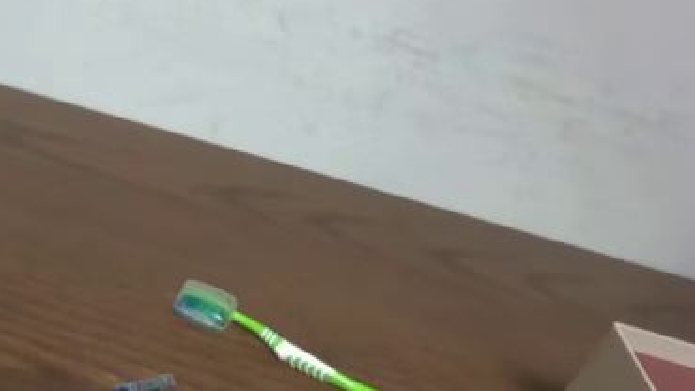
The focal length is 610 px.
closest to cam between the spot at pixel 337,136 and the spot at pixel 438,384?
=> spot at pixel 438,384
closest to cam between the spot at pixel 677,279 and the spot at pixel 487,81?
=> spot at pixel 487,81
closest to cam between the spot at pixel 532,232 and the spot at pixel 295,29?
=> spot at pixel 295,29
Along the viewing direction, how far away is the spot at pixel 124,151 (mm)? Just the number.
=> 531
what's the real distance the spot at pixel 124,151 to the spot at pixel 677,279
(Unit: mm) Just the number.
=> 587
